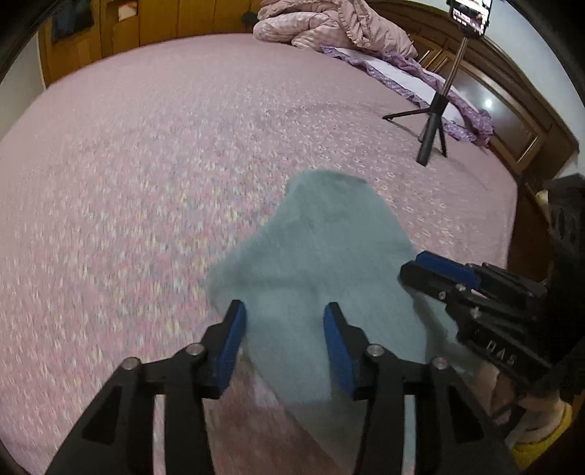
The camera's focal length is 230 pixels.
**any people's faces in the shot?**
No, none visible

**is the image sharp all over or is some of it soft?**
Some of it is soft, especially the near gripper jaws

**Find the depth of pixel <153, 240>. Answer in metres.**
Approx. 0.143 meters

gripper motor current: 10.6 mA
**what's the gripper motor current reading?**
10.6 mA

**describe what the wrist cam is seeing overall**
A grey-blue garment lies loosely folded on a bed with a pink patterned cover, with black gripper jaws in front of it and another black gripper at the right. A small black stand is near the top right, next to some bunched-up patterned fabric. Part of a wooden bed frame shows along the edges.

